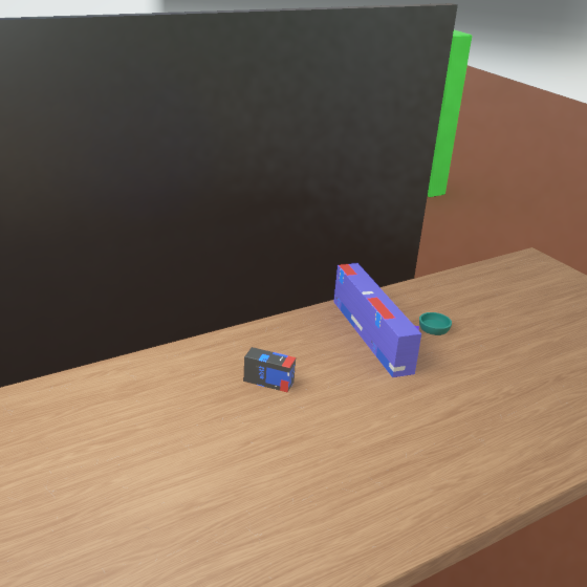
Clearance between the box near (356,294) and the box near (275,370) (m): 0.151
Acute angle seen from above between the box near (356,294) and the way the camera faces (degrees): 21
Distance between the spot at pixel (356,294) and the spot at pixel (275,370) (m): 0.234
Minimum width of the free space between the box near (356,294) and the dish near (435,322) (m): 0.071
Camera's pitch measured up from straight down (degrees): 62
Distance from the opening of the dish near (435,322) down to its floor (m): 0.012
